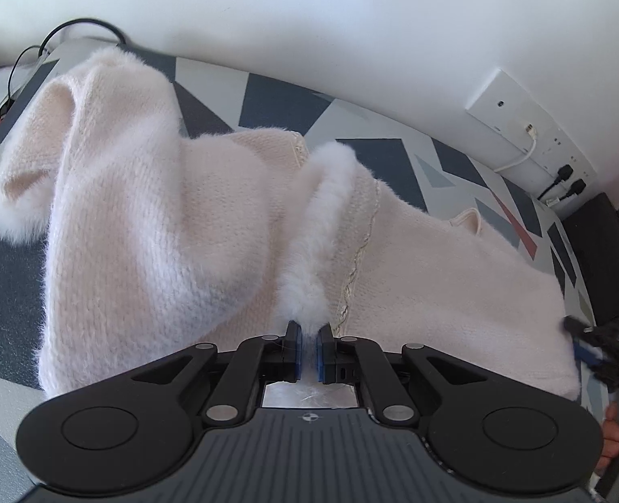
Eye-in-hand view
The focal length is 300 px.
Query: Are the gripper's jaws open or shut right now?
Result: The gripper looks closed, with its two fingers almost touching.
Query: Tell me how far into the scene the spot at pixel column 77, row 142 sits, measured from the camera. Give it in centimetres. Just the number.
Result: 11.9
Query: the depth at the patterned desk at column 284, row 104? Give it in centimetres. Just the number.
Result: 29.9
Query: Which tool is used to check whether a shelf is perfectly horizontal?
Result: A spirit level
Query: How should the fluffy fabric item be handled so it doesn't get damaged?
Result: Hold it gently by a thick fold and lift it slowly, so the soft fuzzy fabric isn't snagged or stretched.
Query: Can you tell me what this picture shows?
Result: A dark gripper reaches over a pale pink, fuzzy garment spread on a surface with a geometric pattern, next to a white wall with plugged-in cables.
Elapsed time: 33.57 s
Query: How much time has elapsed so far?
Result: The elapsed time is 33.57 seconds.
